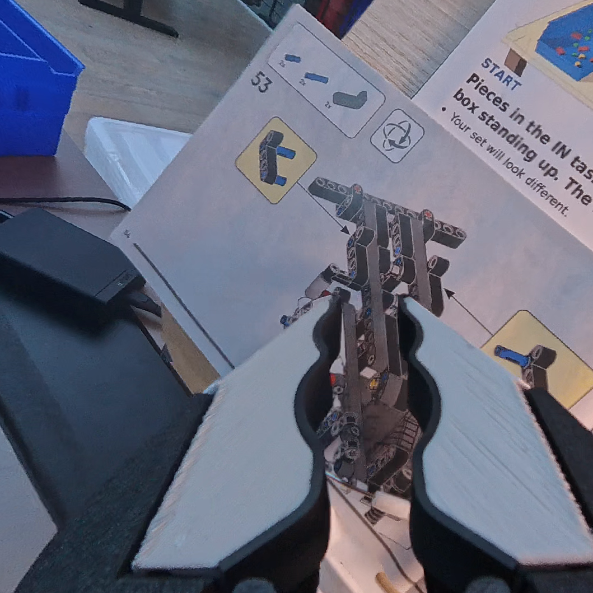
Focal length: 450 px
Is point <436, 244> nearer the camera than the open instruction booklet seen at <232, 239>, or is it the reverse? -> Point <436, 244>
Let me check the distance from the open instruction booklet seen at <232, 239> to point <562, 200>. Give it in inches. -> 4.9 in
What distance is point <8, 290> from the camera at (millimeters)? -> 394 mm
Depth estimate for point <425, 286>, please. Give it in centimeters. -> 15.4 cm
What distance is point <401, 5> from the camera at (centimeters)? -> 18.4 cm
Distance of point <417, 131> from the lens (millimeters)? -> 166 mm
